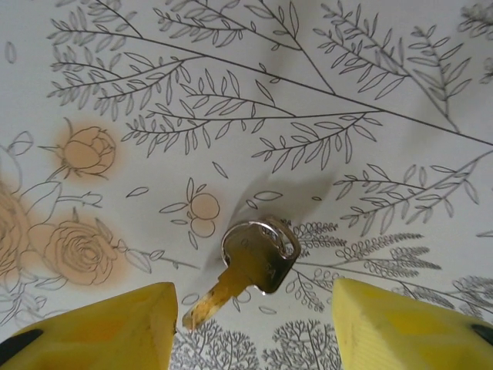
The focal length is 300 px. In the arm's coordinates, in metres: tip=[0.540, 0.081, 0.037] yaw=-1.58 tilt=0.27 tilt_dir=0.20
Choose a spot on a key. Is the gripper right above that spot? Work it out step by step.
Key: pixel (254, 261)
Spot straight below the gripper: (255, 284)
Gap right in the picture ~ -0.001 m
Gap up in the picture ~ 0.007 m
Picture right, in the arm's axes = (cos(yaw), sin(yaw)) = (cos(-1.58), sin(-1.58)) = (-0.009, -1.000)
Picture up, in the arm's axes = (-sin(yaw), cos(yaw)) = (1.000, -0.009)
Move = gap right * picture right + gap up * picture up = -0.001 * (-0.009, -1.000) + 0.007 * (1.000, -0.009) = (0.007, 0.001) m
New position = tip + move = (0.540, 0.081) + (0.007, 0.001) = (0.547, 0.082) m
Length of the move = sqrt(0.007**2 + 0.001**2) = 0.007 m
Lined up (within 0.02 m)? 0.007 < 0.02, so yes
